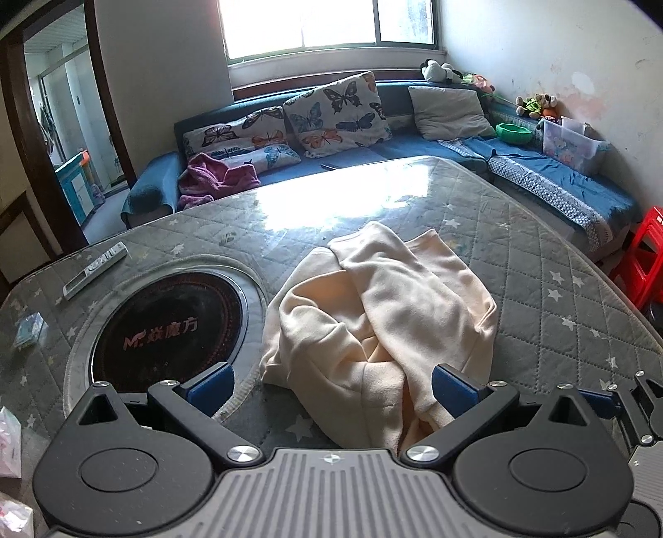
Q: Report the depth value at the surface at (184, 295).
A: Approx. 14.9 inches
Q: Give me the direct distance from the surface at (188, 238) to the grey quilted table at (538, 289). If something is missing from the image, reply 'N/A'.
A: Approx. 21.0 inches
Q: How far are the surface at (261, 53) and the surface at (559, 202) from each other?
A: Approx. 94.8 inches
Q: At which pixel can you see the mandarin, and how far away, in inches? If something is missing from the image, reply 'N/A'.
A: N/A
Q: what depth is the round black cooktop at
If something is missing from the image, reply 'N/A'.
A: Approx. 13.4 inches
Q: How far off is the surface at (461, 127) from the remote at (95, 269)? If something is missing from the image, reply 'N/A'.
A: Approx. 82.8 inches
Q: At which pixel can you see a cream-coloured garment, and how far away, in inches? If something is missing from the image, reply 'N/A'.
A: (381, 314), 10.6 inches
